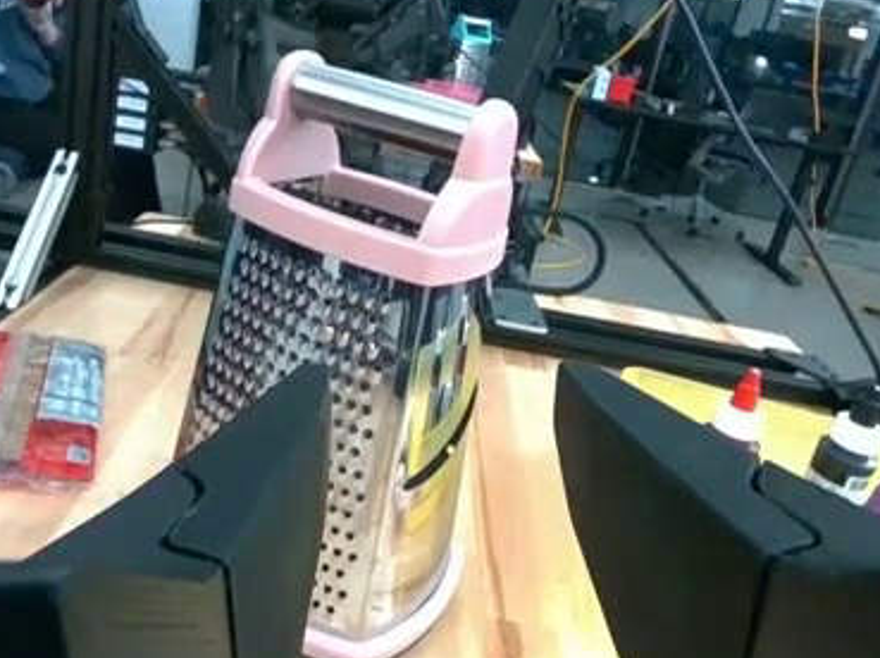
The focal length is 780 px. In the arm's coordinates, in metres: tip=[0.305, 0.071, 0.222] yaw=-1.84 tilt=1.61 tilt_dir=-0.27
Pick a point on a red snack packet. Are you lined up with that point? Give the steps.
Red snack packet: pixel (3, 408)
Where the gripper would land if it went straight down: below the image
Offset right in the image ≈ -0.216 m
Offset up in the image ≈ 0.321 m
Image right, in the arm's axes = (cos(yaw), sin(yaw)) = (cos(-1.84), sin(-1.84)) = (-0.266, -0.964)
Image up, in the arm's axes = (-sin(yaw), cos(yaw)) = (0.964, -0.266)
Move = offset right × image right + offset up × image up = -0.216 × (-0.266, -0.964) + 0.321 × (0.964, -0.266) = (0.367, 0.123) m
Target = tip + move = (0.305, 0.071) + (0.367, 0.123) = (0.672, 0.194) m
Distance to move = √(0.367² + 0.123²) = 0.387 m
Lined up (within 0.02 m)? 0.387 ≥ 0.02, so no
